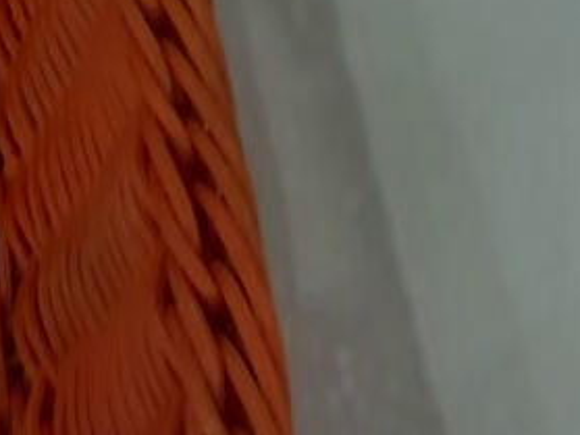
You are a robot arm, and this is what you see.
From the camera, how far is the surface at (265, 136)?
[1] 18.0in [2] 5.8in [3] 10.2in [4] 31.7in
[3]

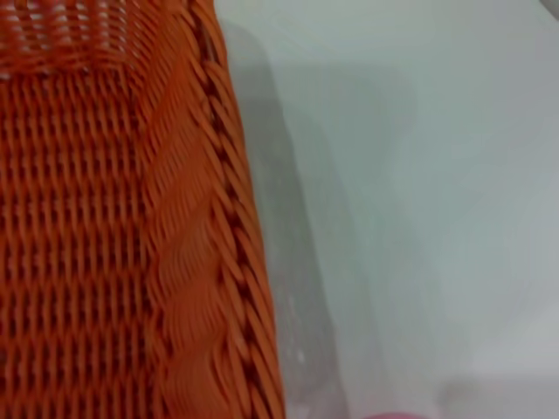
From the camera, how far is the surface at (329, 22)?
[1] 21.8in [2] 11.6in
[2]

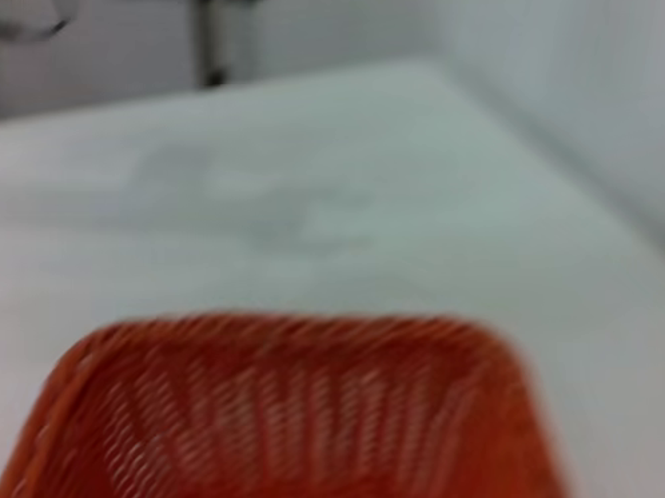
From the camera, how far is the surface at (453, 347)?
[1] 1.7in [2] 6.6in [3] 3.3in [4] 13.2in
[4]

